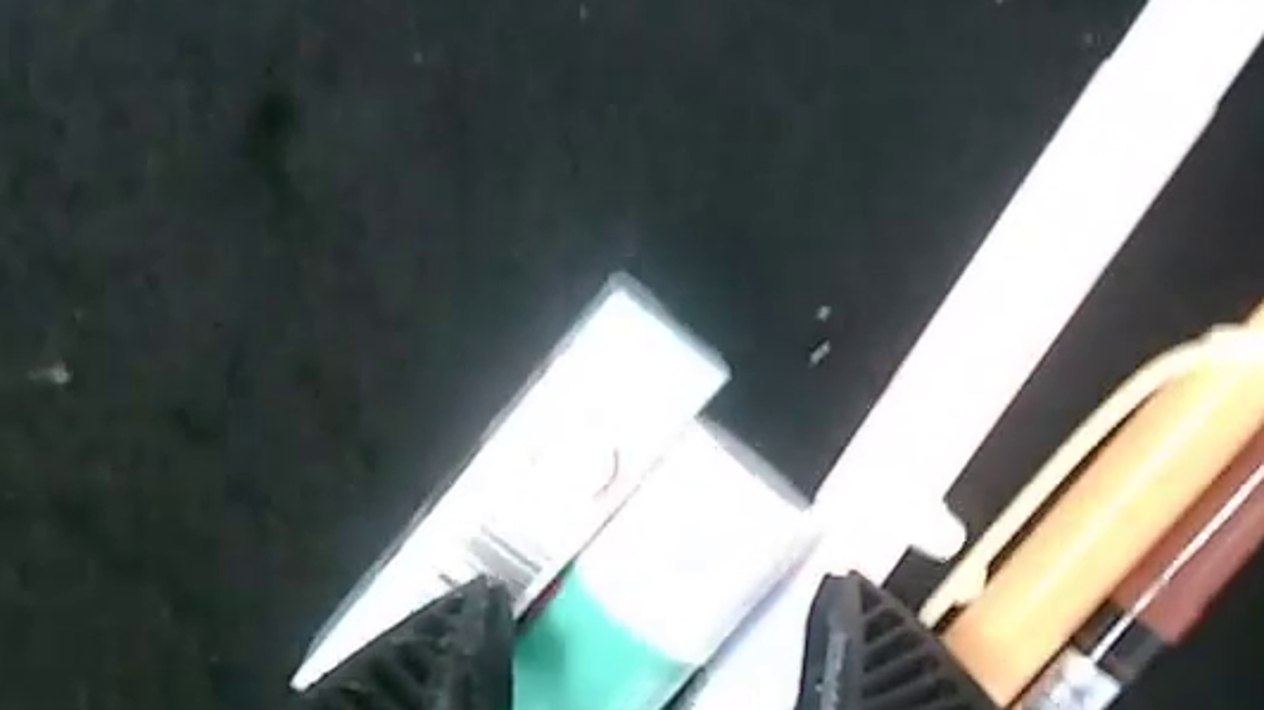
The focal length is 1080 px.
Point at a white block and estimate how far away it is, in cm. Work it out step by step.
Position in the image: (545, 473)
Edge pixels: (455, 476), (565, 567)
Size in pixels = sqrt((565 - 455)**2 + (567 - 476)**2) = 143 px
Actual size ~ 1.7 cm
Distance = focal length * actual size / size in pixels = 1080 * 1.7 / 143 = 12.8 cm
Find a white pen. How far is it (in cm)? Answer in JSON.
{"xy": [1044, 271], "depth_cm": 11.7}
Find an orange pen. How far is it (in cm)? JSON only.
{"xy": [1127, 473], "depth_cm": 12.2}
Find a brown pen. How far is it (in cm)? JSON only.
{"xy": [1203, 537], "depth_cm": 12.4}
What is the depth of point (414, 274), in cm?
12.7
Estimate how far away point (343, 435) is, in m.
0.13
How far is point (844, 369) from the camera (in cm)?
12.7
